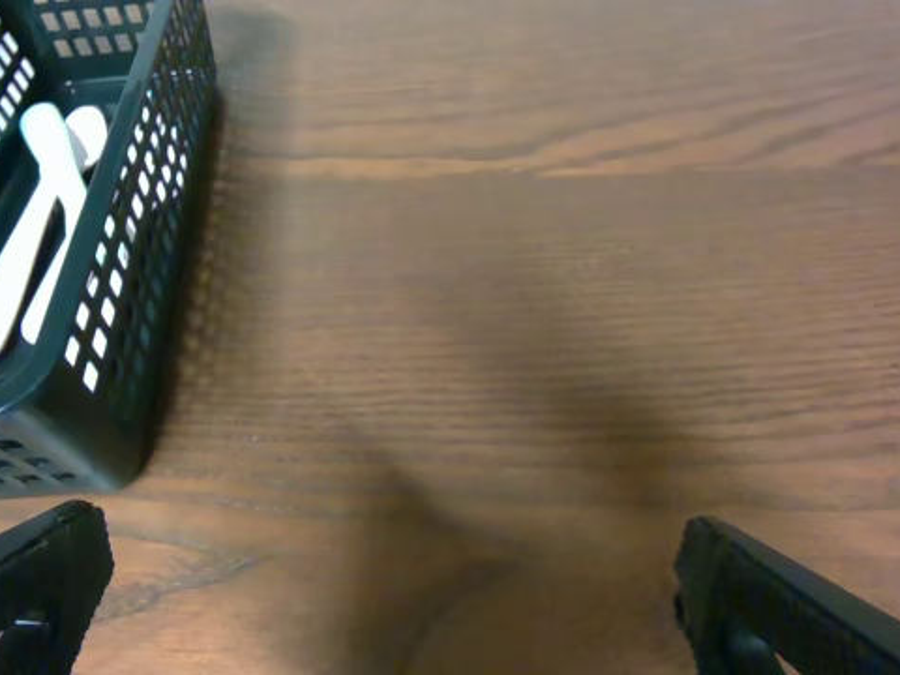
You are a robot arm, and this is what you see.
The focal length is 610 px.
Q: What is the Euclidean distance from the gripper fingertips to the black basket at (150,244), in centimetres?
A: roughly 17.2 cm
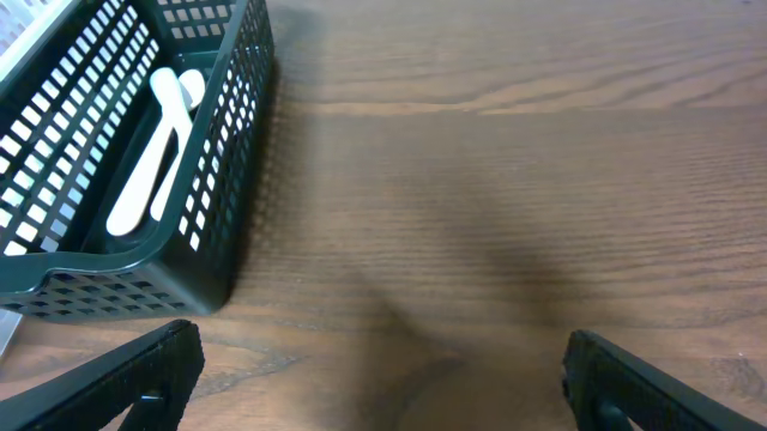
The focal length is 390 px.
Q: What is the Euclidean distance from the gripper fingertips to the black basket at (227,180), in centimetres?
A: roughly 15.9 cm
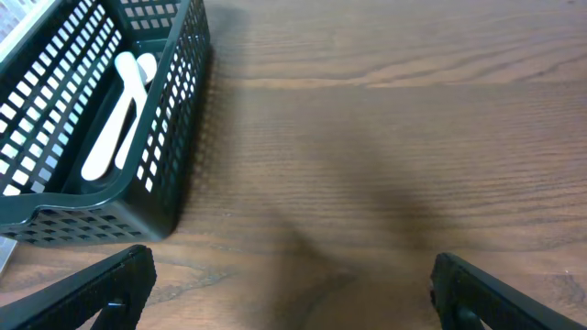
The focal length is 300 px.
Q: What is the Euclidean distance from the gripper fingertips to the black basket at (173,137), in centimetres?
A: roughly 15.9 cm
